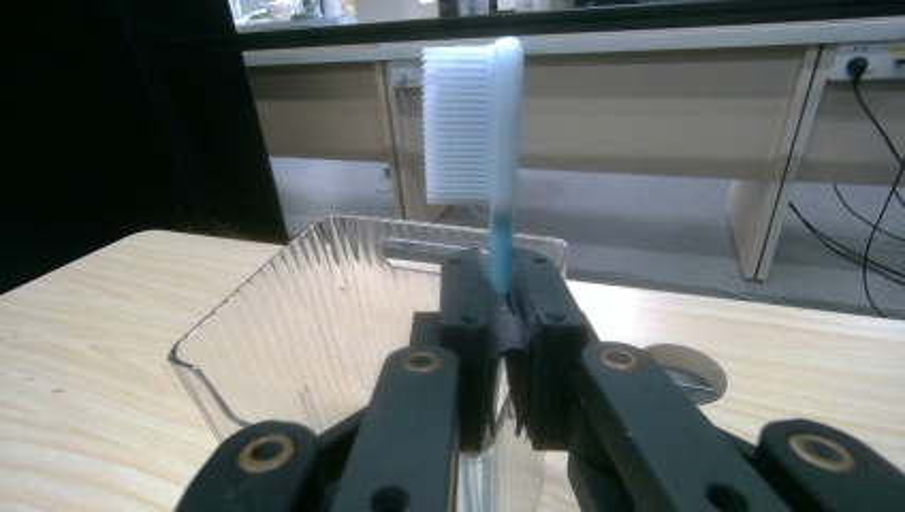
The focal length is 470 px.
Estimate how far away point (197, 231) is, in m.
1.384
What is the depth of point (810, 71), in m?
1.091
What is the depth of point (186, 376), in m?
0.142
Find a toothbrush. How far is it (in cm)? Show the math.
Position in the image: (470, 73)
Endpoints: (425, 166), (517, 166)
Apparent span = 517 − 425 = 92 px
Real span ≈ 1.9 cm
Depth = focal length × real span / apparent span = 470 × 1.9 / 92 = 9.7 cm
